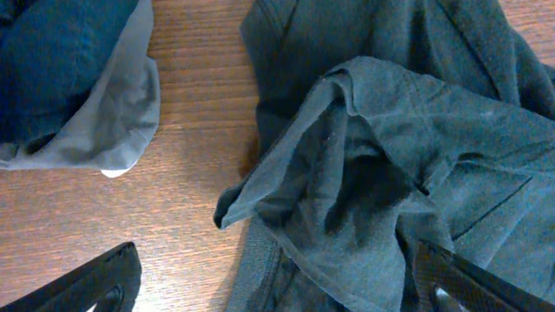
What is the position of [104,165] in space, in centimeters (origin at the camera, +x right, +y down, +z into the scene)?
(-8.0, 0.4, 12.9)

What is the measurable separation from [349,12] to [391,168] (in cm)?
9.4

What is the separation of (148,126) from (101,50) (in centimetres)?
4.8

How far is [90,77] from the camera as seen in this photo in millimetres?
112

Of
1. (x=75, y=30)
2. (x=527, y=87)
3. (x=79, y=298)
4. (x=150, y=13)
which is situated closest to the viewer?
(x=79, y=298)

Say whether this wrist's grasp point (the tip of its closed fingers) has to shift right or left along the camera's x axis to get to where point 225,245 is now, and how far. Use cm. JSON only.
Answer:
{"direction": "left", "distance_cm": 3.2}

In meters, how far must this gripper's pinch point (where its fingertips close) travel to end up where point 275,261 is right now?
0.090

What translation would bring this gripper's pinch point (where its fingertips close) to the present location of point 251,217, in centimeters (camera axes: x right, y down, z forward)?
(-1.6, 0.4, 7.9)

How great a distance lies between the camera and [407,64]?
16.6cm

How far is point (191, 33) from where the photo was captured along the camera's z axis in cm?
15.9

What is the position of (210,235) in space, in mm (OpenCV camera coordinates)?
(-42, 49, 174)

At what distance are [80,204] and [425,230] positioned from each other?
201 mm

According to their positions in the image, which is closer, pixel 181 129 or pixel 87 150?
pixel 87 150

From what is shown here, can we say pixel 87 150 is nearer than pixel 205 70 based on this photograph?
Yes

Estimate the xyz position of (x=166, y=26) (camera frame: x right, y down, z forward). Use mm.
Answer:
(-63, -73, 157)

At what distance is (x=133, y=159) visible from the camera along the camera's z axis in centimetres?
14.2

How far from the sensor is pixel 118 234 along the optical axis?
0.169 meters

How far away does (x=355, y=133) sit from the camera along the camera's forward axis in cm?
15.8

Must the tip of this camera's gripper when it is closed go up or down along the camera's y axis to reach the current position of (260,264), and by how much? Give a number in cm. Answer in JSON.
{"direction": "down", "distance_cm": 3.5}

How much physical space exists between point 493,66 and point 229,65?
0.152 meters

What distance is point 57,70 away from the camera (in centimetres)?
10.3

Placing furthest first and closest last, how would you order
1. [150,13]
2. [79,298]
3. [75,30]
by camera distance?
[150,13] > [75,30] > [79,298]

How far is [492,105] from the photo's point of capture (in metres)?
0.154

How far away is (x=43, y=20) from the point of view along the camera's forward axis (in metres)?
0.098

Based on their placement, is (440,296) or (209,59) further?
(209,59)

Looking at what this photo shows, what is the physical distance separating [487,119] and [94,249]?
241mm

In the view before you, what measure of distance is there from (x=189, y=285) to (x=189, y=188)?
63 mm
